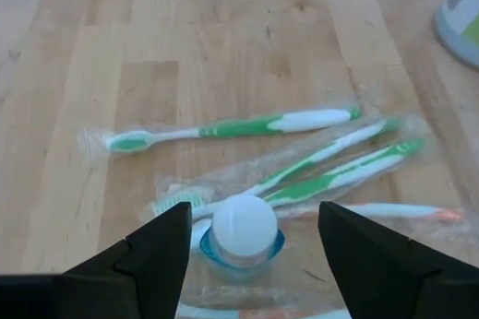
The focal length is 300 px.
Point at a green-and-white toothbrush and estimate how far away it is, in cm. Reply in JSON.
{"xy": [135, 141], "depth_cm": 20.7}
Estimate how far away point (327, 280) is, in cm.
17.3
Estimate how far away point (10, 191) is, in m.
0.203
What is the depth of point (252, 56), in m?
0.252
